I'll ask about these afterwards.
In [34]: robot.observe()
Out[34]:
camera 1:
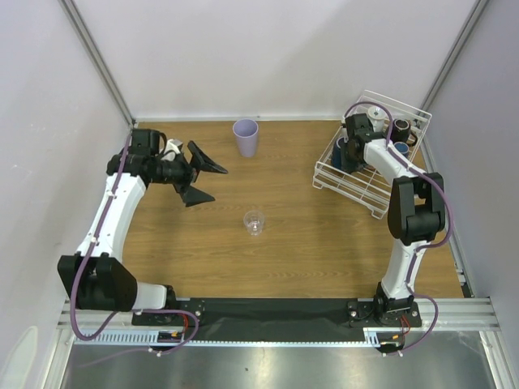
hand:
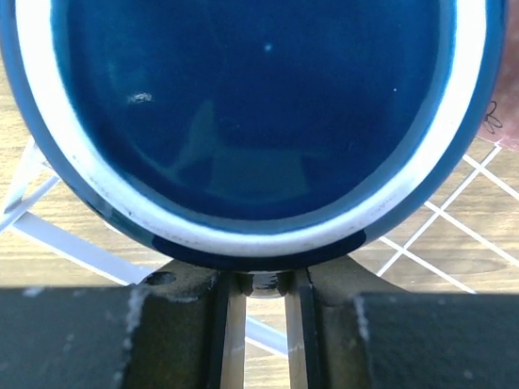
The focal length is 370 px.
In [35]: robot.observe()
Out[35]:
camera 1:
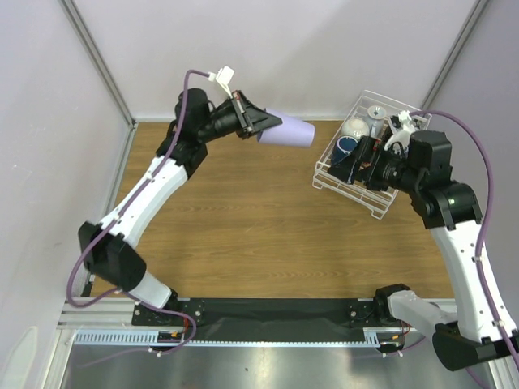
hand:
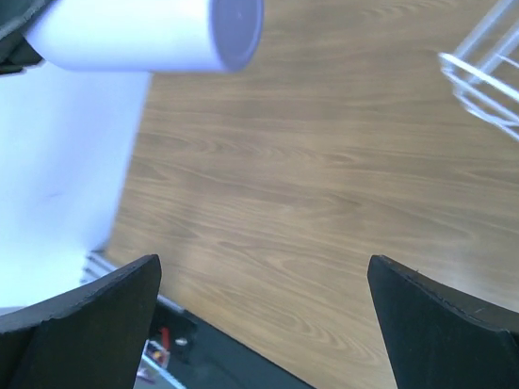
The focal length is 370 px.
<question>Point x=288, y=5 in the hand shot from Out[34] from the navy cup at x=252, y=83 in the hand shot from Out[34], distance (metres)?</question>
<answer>0.018 meters.</answer>
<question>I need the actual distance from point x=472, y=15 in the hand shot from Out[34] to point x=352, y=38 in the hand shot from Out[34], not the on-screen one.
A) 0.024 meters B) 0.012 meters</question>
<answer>A)</answer>
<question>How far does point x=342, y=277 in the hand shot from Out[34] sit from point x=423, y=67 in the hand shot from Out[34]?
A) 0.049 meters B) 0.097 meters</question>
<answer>A)</answer>
